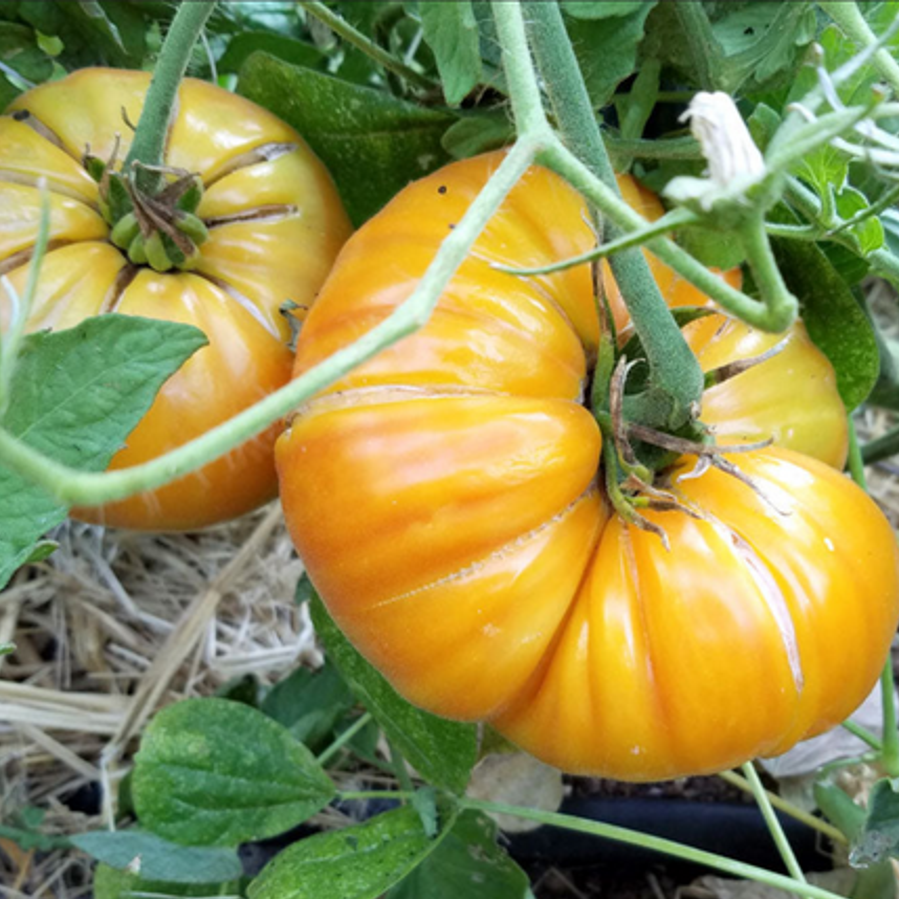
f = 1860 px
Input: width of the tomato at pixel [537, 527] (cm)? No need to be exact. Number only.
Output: 12
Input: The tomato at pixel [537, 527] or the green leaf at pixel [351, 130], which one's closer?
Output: tomato
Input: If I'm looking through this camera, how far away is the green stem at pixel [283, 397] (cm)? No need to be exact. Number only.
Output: 25
